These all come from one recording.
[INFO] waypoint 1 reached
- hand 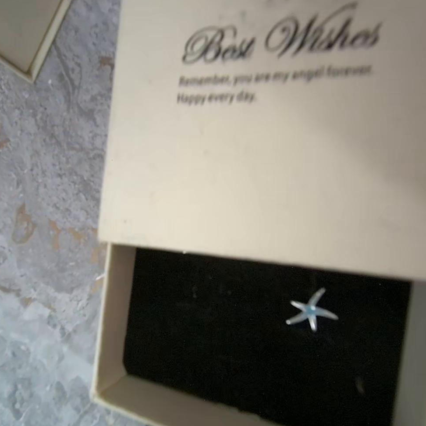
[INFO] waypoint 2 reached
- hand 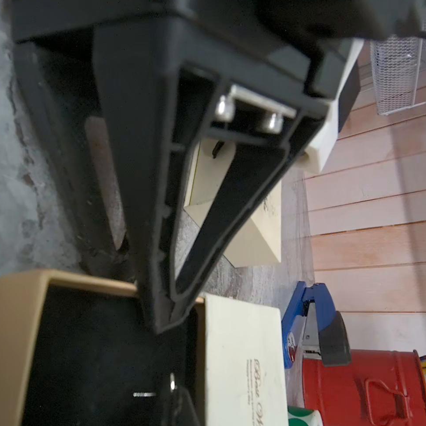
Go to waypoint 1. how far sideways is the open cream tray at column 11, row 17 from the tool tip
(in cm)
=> Left by 6.5 centimetres.
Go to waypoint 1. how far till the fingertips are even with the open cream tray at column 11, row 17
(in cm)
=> 7.8 centimetres.
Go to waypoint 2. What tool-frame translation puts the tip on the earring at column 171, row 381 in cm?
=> Left by 0.2 centimetres, up by 0.2 centimetres, forward by 0.8 centimetres.
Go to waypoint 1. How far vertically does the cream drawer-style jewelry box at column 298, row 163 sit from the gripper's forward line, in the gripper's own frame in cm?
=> Up by 7.3 centimetres.
